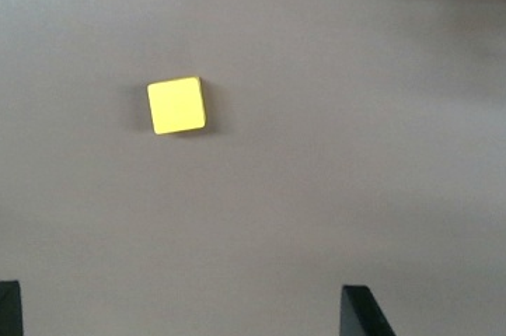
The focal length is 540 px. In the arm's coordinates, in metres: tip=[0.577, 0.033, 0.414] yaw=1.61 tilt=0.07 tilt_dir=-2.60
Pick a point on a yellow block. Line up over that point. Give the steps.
Yellow block: at (177, 100)
Spot straight below the gripper: (222, 137)
Offset right in the image: about -0.041 m
Offset up in the image: about 0.044 m
Image right, in the arm's axes = (cos(yaw), sin(yaw)) = (cos(1.61), sin(1.61)) = (-0.039, 0.999)
Image up, in the arm's axes = (-sin(yaw), cos(yaw)) = (-0.999, -0.039)
Move = offset right * image right + offset up * image up = -0.041 * (-0.039, 0.999) + 0.044 * (-0.999, -0.039) = (-0.042, -0.043) m
Target = tip + move = (0.577, 0.033) + (-0.042, -0.043) = (0.535, -0.010) m
Distance to move = sqrt((-0.042)^2 + (-0.043)^2) = 0.060 m
Lined up to begin with (within 0.02 m)? 0.060 >= 0.02, so no
